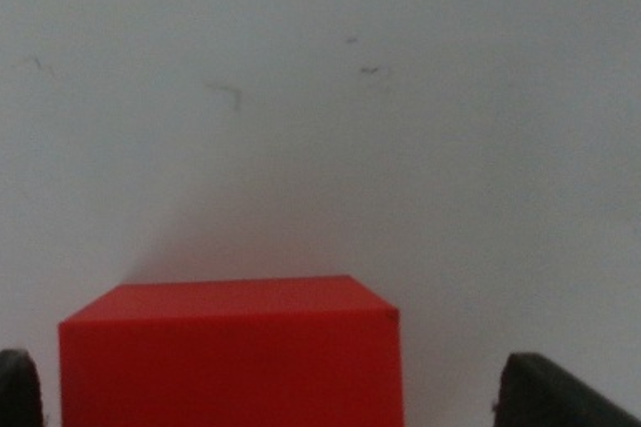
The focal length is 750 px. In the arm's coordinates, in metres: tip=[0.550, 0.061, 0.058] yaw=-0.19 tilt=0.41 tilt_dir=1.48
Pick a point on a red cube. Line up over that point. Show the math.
Red cube: pixel (233, 387)
Going straight down, the gripper lands at: (271, 404)
Error right in the picture ≈ -0.006 m
Error up in the picture ≈ 0.004 m
Picture right, in the arm's axes = (cos(yaw), sin(yaw)) = (cos(-0.19), sin(-0.19)) = (0.982, -0.189)
Picture up, in the arm's axes = (-sin(yaw), cos(yaw)) = (0.189, 0.982)
Move = error right × picture right + error up × picture up = -0.006 × (0.982, -0.189) + 0.004 × (0.189, 0.982) = (-0.005, 0.005) m
Goal = tip + move = (0.550, 0.061) + (-0.005, 0.005) = (0.545, 0.066) m
Length of the move = √((-0.005)² + 0.005²) = 0.007 m
Lined up before moving (within 0.02 m)? 0.007 < 0.02, so yes
